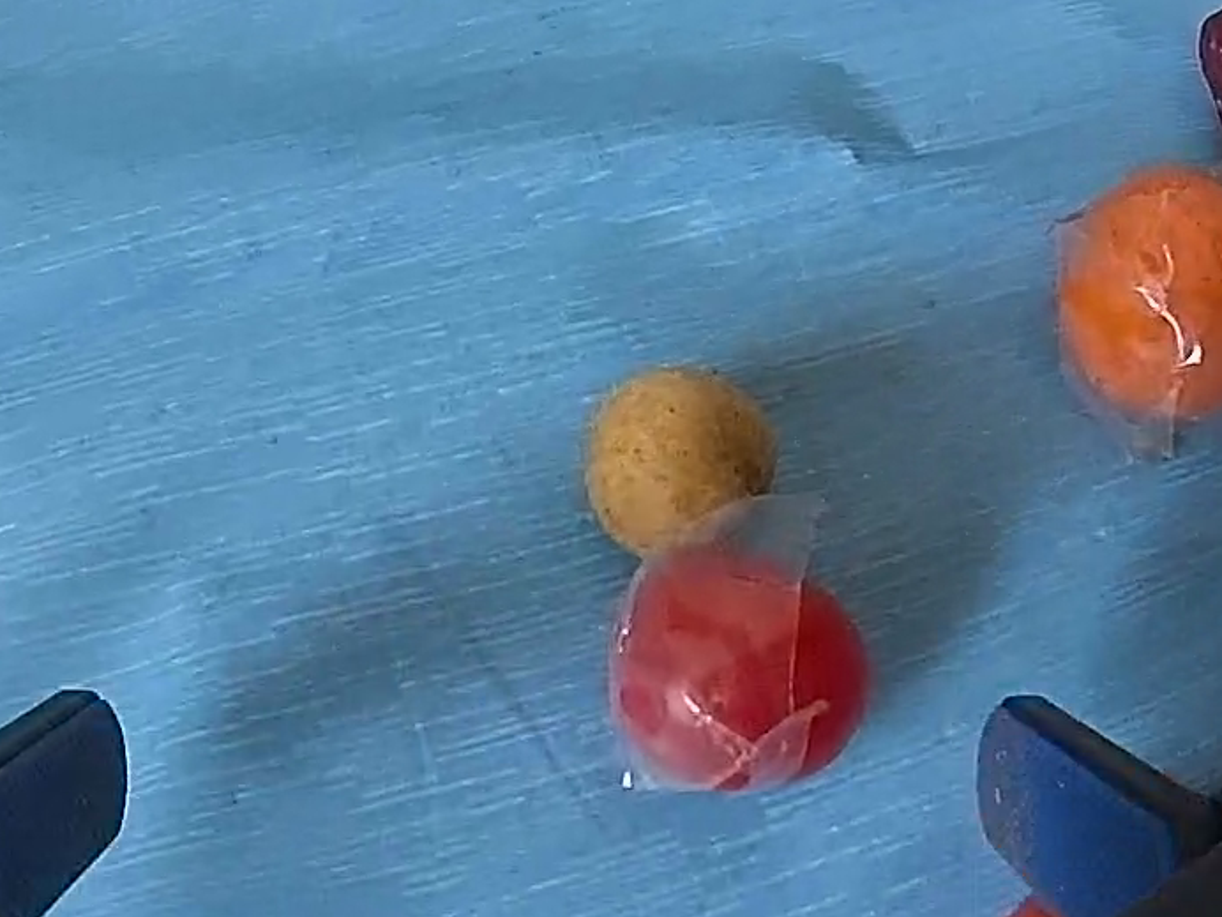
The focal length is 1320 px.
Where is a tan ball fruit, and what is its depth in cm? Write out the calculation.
Position in the image: (680, 456)
Endpoints: (589, 503), (753, 399)
Apparent span = sqrt((753 - 589)^2 + (503 - 399)^2) = 194 px
Actual span: about 2.6 cm
Depth = focal length * actual span / apparent span = 1320 * 2.6 / 194 = 17.7 cm
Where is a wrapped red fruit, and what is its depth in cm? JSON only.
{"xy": [737, 672], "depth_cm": 14.9}
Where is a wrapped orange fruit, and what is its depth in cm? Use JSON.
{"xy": [1169, 318], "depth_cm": 17.9}
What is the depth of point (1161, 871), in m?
0.10
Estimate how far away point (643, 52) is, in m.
0.22
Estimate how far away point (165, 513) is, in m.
0.18
